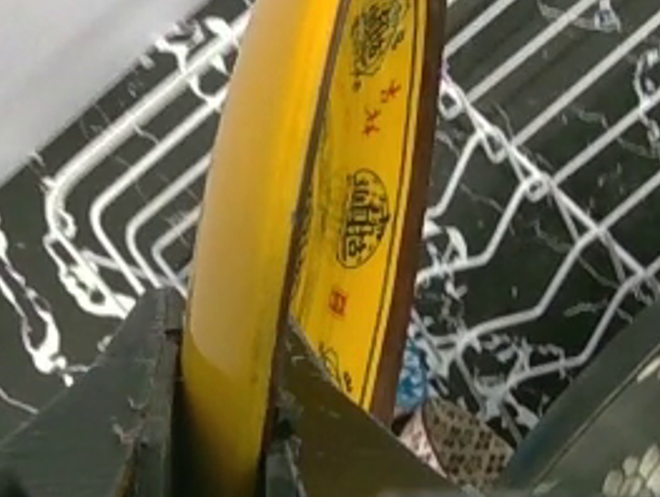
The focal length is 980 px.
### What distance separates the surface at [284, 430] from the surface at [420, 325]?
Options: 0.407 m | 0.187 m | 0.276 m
0.407 m

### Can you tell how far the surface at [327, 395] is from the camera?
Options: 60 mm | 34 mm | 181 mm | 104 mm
104 mm

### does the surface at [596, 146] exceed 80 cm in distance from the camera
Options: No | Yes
No

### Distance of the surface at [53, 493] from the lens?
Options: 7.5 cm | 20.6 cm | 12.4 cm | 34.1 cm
7.5 cm

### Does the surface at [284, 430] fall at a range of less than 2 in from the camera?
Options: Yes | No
No

